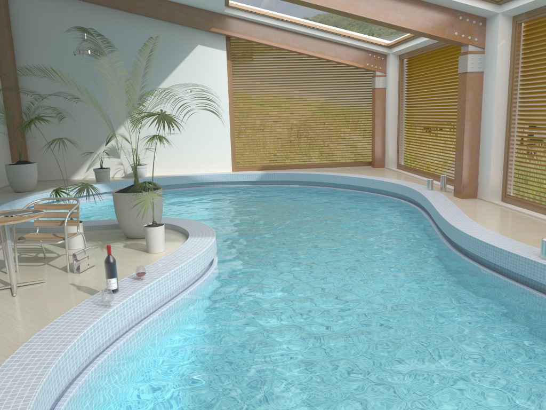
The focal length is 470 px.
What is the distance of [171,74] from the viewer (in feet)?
41.4

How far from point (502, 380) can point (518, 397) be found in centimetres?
20

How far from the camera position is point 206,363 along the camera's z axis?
362 cm

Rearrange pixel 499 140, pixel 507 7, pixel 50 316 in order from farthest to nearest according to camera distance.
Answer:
pixel 499 140 → pixel 507 7 → pixel 50 316

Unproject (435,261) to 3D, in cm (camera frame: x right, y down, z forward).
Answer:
(203, 70, 588)

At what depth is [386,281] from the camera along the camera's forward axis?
206 inches

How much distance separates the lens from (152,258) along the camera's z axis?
550 centimetres

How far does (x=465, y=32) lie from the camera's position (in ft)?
26.0

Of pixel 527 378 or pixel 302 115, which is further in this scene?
pixel 302 115

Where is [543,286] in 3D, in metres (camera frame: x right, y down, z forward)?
(2.75, 0.83, 4.80)

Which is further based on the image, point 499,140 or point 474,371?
point 499,140

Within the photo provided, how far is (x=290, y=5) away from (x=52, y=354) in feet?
63.2

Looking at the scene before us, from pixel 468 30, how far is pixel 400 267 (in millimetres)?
4637

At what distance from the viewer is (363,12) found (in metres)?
7.69

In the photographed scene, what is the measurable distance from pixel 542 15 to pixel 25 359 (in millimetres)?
7703

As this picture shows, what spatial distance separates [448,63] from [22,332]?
9756 mm

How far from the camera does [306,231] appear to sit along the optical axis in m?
7.55

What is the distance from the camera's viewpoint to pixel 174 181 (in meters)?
12.3

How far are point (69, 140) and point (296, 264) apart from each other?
3.13m

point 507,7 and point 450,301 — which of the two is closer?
point 450,301

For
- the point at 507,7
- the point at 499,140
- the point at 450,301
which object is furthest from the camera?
the point at 499,140

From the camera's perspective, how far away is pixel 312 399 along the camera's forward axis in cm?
314

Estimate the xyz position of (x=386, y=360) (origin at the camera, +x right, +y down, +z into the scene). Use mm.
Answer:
(862, 1179, 3598)
